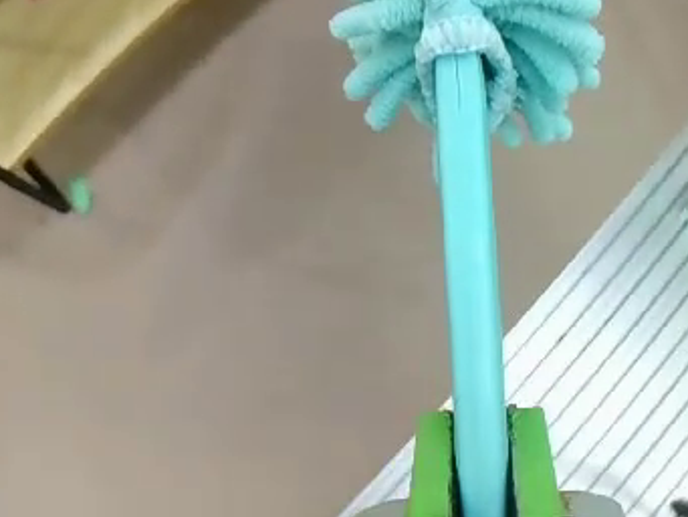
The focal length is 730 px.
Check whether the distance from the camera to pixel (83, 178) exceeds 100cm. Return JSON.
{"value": false}
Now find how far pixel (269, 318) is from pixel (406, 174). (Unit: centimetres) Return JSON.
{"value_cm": 19.1}
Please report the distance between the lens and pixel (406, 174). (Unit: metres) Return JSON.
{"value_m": 0.709}
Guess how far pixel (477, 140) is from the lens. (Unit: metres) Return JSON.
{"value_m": 0.130}
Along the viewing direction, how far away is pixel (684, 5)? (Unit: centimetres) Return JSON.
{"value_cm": 74.4}
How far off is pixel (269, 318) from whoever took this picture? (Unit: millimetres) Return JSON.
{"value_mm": 690}
